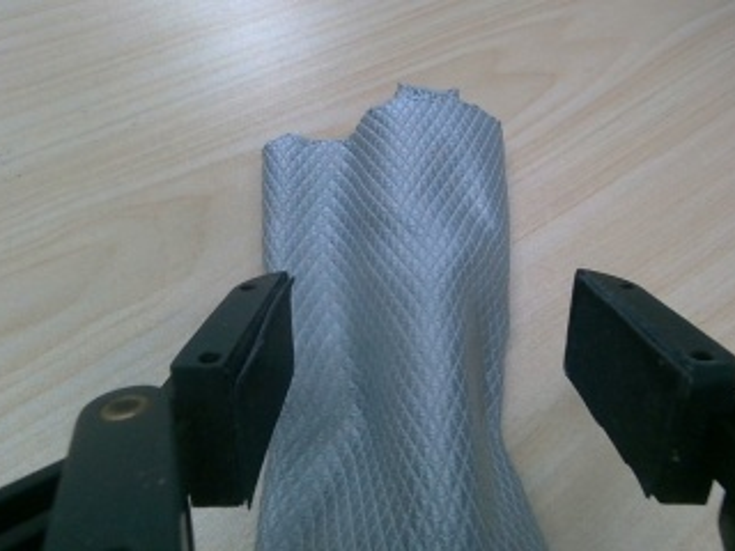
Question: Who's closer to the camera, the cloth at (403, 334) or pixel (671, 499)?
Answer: pixel (671, 499)

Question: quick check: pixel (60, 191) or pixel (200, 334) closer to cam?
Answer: pixel (200, 334)

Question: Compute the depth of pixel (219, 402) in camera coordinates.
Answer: 6.6 cm

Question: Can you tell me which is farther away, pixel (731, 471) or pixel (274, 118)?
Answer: pixel (274, 118)

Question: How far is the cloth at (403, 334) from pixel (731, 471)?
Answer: 6.6 cm

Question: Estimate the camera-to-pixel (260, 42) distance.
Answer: 18.7 cm

